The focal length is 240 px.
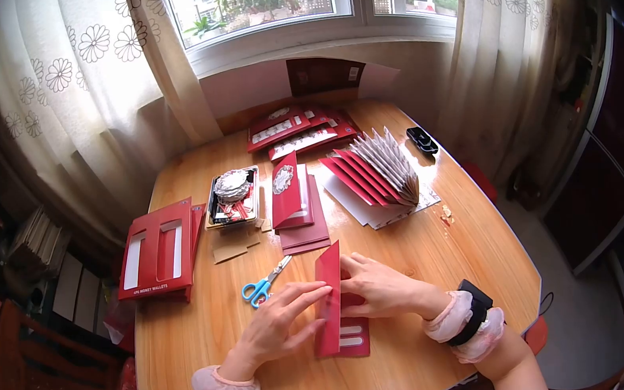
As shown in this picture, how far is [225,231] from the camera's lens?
50.7 centimetres

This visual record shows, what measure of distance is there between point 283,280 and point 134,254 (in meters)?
0.35

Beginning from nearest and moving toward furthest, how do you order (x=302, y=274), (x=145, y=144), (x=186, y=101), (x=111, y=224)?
(x=302, y=274)
(x=186, y=101)
(x=145, y=144)
(x=111, y=224)

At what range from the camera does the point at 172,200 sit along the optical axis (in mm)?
600

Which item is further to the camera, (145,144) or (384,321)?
(145,144)

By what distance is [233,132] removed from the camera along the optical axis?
2.595ft

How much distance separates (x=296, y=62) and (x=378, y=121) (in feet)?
1.02

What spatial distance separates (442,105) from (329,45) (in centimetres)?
56.0

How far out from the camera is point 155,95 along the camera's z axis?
0.58 metres

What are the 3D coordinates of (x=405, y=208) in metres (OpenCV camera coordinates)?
(0.199, 0.026, 0.488)

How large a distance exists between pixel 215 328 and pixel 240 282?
4.00 inches

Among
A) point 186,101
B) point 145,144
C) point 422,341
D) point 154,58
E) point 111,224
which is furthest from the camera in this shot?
point 111,224

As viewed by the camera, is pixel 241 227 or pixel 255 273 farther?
pixel 241 227

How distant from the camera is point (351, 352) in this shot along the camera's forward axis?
0.32 meters

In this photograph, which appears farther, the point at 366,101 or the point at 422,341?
the point at 366,101

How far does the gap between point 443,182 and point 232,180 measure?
50.4 cm

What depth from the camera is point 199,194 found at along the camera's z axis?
0.59 m

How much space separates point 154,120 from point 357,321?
0.79 m

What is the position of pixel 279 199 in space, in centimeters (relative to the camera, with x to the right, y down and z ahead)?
(-7.3, 1.0, 55.0)

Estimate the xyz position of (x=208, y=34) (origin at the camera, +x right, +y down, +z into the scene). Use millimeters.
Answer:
(-451, -733, 849)

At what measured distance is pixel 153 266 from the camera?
401 millimetres

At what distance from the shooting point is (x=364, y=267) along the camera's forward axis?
0.36 m

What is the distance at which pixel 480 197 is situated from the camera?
480 mm
